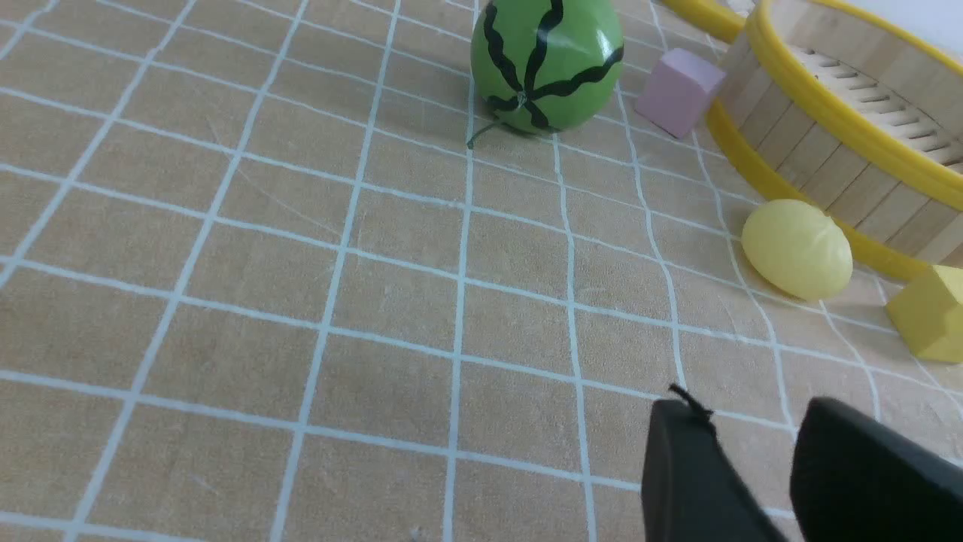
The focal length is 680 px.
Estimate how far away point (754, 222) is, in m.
0.346
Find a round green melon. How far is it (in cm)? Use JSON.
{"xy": [546, 42], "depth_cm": 30.4}
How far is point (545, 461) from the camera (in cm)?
22.3
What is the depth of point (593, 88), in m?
0.322
